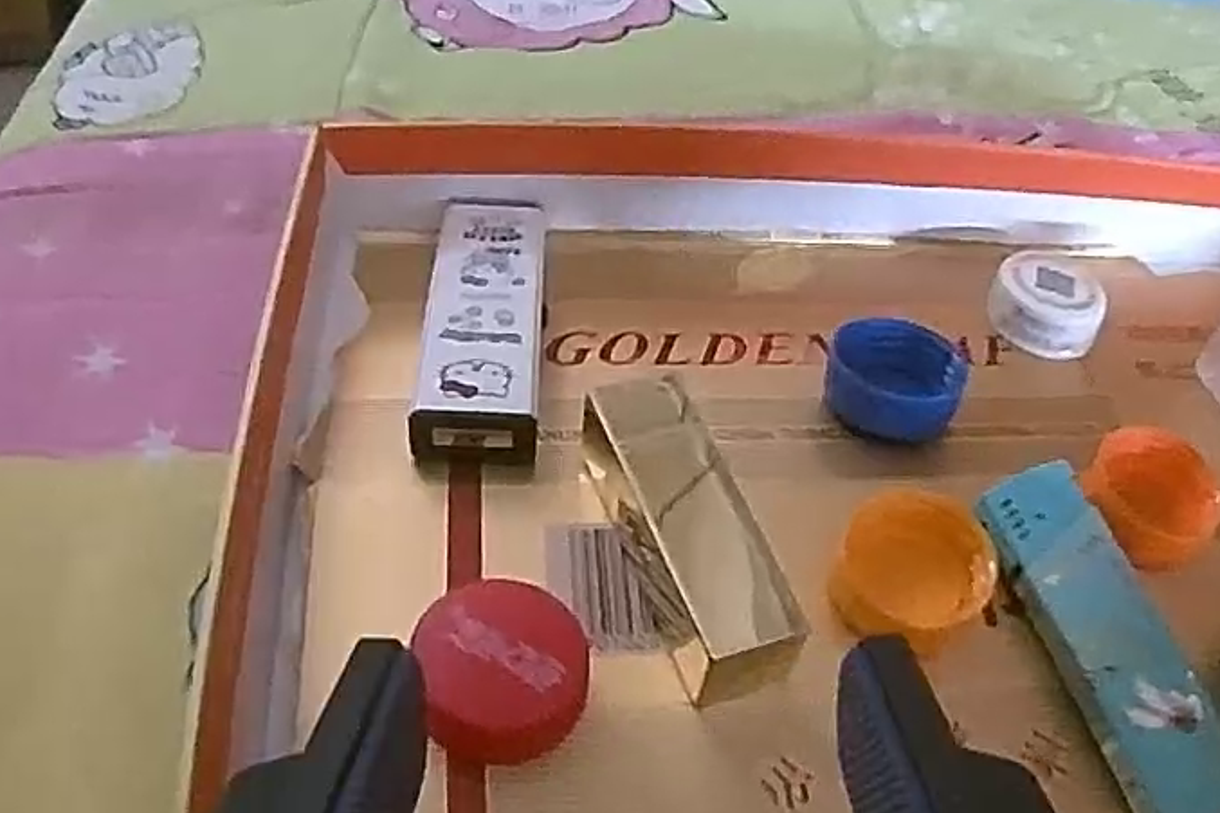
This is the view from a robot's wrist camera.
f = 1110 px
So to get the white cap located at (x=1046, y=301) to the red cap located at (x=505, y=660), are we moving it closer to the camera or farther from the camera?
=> Closer.
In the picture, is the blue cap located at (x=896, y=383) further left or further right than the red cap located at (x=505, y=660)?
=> Right.
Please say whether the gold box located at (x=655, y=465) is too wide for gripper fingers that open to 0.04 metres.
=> No.
